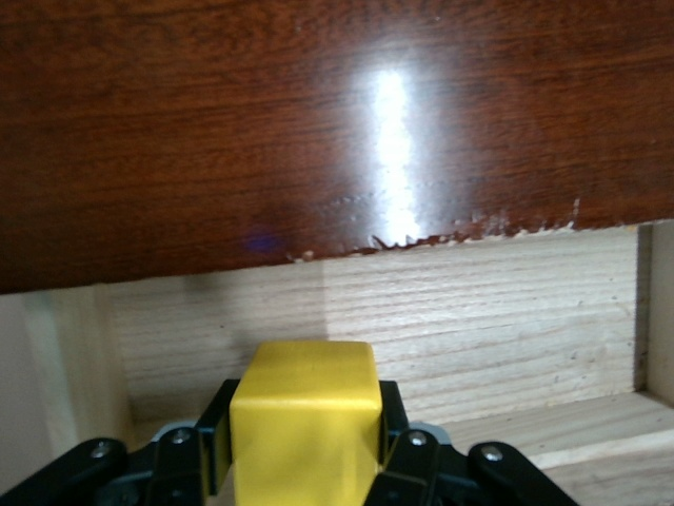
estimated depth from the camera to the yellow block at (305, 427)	5 in.
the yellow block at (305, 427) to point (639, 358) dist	9 in.
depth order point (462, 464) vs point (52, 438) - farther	Point (52, 438).
